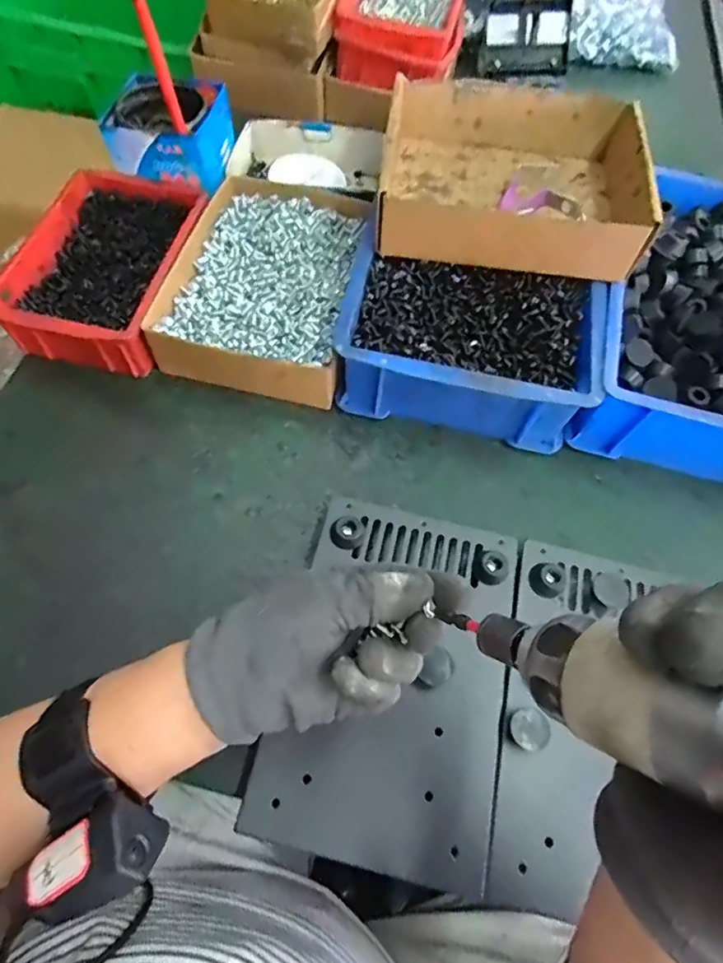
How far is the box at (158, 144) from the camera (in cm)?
50.8
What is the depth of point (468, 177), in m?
0.433
